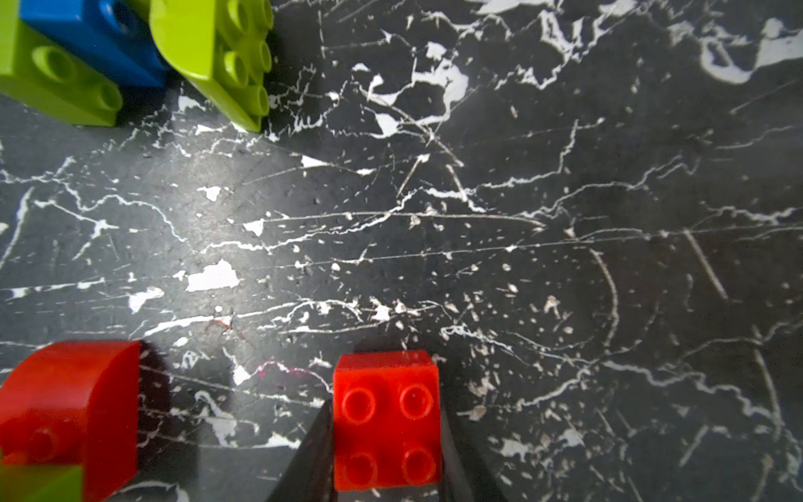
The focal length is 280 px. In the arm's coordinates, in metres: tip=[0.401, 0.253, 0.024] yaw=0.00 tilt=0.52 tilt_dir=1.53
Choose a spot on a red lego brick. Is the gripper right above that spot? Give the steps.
Red lego brick: pixel (387, 419)
Where the gripper would land: (391, 415)
Gap right in the image ≈ -0.002 m
Gap up in the image ≈ 0.005 m
Image right, in the arm's axes = (cos(yaw), sin(yaw)) = (cos(0.00), sin(0.00)) = (1.000, 0.000)
Image up, in the arm's axes = (-sin(yaw), cos(yaw)) = (0.000, 1.000)
Move = gap right * image right + gap up * image up = -0.002 * (1.000, 0.000) + 0.005 * (0.000, 1.000) = (-0.002, 0.005) m
Target = tip + move = (0.401, 0.253) + (-0.002, 0.005) = (0.399, 0.258) m
Length of the move = sqrt((-0.002)^2 + 0.005^2) = 0.005 m
Lined up (within 0.02 m)? 0.005 < 0.02, so yes
